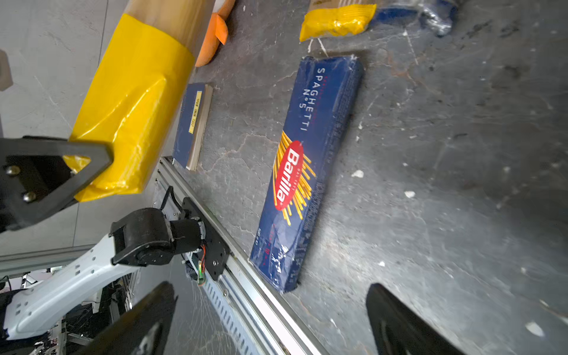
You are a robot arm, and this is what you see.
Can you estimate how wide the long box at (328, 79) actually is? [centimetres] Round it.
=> In reality, the long box at (328, 79) is 7 centimetres wide.
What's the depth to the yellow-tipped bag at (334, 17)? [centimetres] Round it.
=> The distance from the camera to the yellow-tipped bag at (334, 17) is 22 centimetres.
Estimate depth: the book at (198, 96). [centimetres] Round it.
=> From the lens, the book at (198, 96) is about 45 centimetres away.
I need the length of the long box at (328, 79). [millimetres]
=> Judging from the image, the long box at (328, 79) is about 264 millimetres long.
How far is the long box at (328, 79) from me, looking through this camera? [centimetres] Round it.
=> The range from the camera to the long box at (328, 79) is 22 centimetres.
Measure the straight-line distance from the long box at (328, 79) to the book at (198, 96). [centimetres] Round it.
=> The actual distance between the long box at (328, 79) and the book at (198, 96) is close to 33 centimetres.
